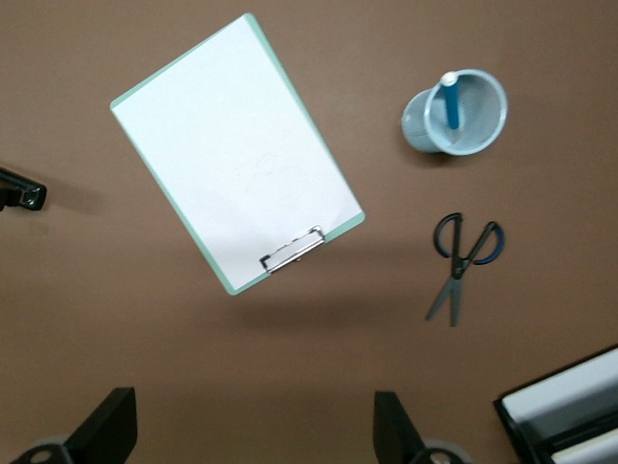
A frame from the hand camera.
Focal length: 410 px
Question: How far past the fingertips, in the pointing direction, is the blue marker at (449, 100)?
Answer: 0.308 metres

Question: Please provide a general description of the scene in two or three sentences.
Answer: The photograph shows a plain brown surface from above, with several office items spread across it, including a clipboard with white paper and a pair of dark-handled scissors. Black mechanical parts, which appear to belong to a gripper, are visible along the lower edge. A partly visible black and white object occupies the lower right corner, and another black object enters from the left.

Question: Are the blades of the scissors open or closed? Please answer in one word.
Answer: Open

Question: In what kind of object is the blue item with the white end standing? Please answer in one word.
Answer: Cup

